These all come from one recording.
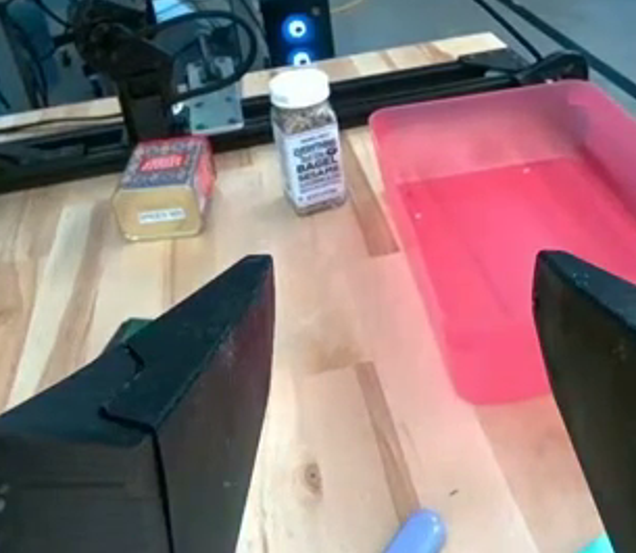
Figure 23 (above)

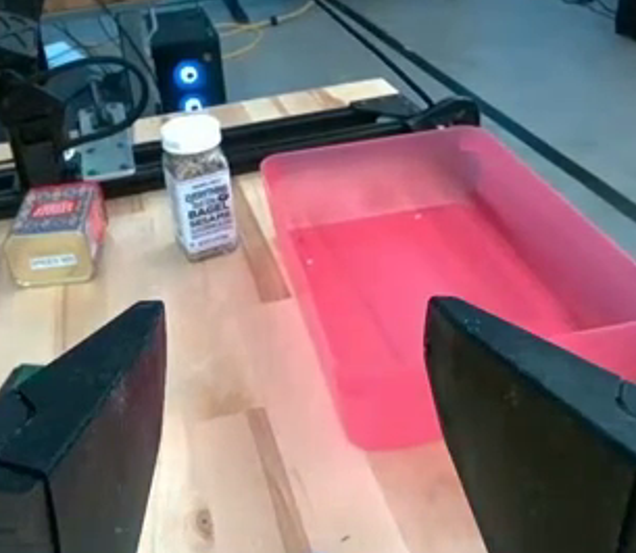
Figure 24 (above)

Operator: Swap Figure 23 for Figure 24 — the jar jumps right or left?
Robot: Left.
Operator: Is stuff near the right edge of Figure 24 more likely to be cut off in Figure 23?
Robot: Yes.
